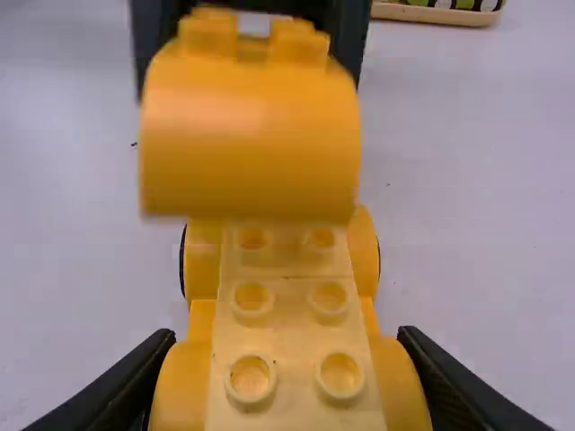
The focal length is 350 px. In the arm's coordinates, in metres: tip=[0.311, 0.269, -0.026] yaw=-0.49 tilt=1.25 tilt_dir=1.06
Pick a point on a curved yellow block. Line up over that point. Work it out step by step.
Curved yellow block: pixel (250, 132)
Spot straight below the gripper: (291, 348)
Offset right in the picture ≈ -0.011 m
Offset up in the picture ≈ 0.004 m
Picture right, in the arm's axes = (cos(yaw), sin(yaw)) = (cos(-0.49), sin(-0.49)) = (0.882, -0.471)
Picture up, in the arm's axes = (-sin(yaw), cos(yaw)) = (0.471, 0.882)
Move = offset right * picture right + offset up * picture up = -0.011 * (0.882, -0.471) + 0.004 * (0.471, 0.882) = (-0.008, 0.009) m
Target = tip + move = (0.311, 0.269) + (-0.008, 0.009) = (0.303, 0.278) m
Distance to move = sqrt((-0.008)^2 + 0.009^2) = 0.012 m
Lined up already (within 0.02 m)? 0.012 < 0.02, so yes
